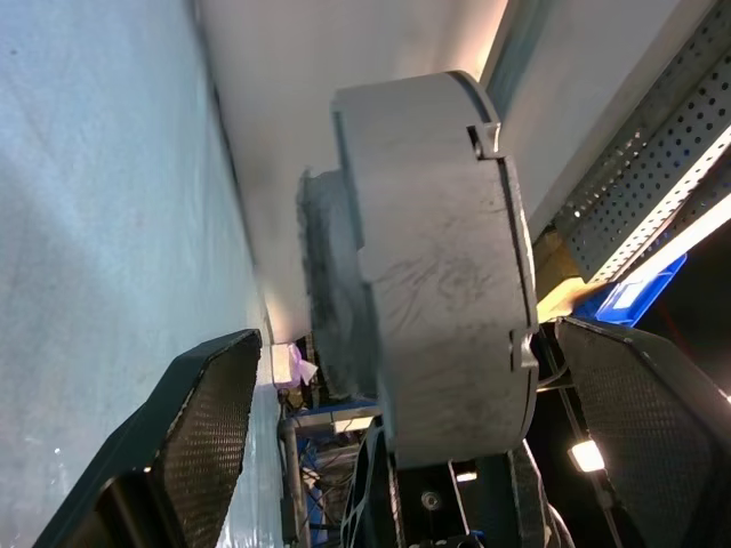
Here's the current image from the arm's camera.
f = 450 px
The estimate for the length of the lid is 0.088m.
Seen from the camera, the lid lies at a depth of 0.085m.
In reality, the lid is 0.032m wide.
